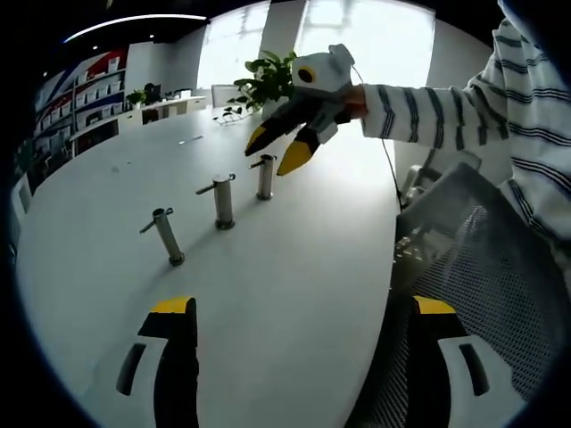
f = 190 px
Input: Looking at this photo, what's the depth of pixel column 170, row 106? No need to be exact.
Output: 245 centimetres.
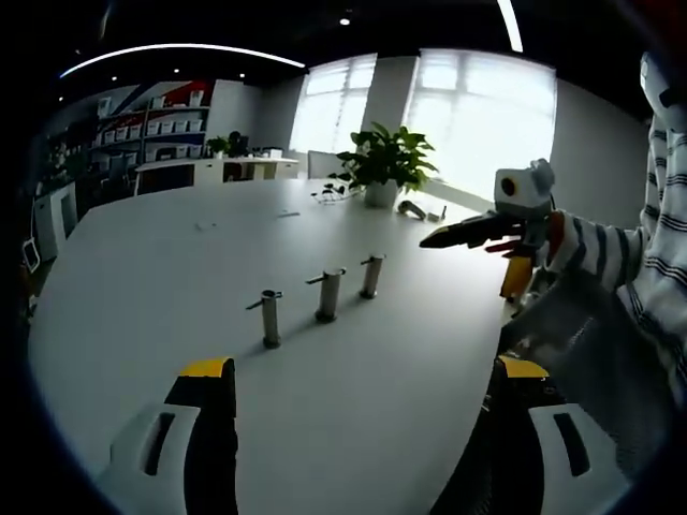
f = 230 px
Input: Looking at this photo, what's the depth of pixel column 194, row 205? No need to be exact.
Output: 55 centimetres.
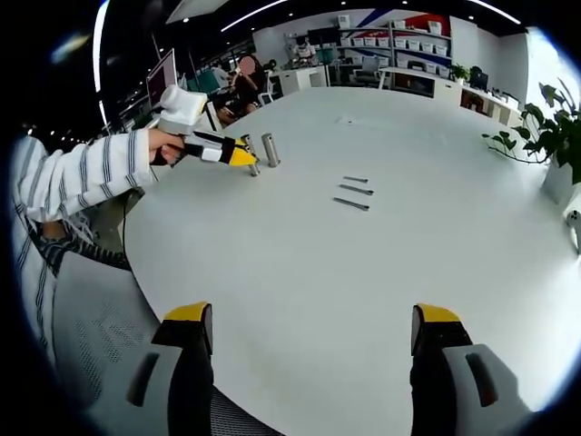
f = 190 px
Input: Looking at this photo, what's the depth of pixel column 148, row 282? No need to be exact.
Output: 23 centimetres.
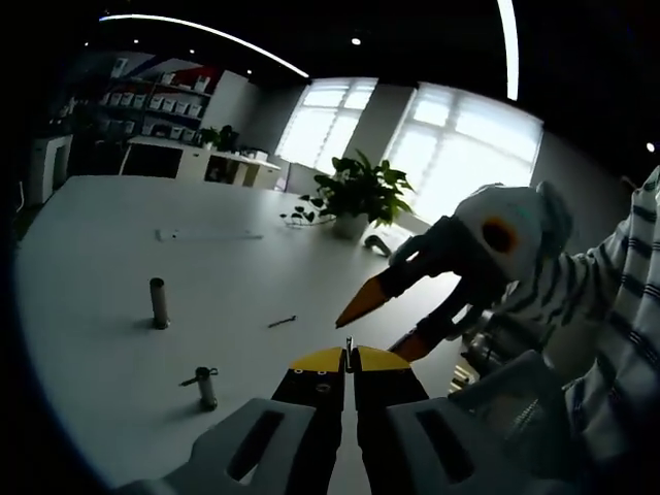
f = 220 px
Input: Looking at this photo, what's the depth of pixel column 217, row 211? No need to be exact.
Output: 60 centimetres.
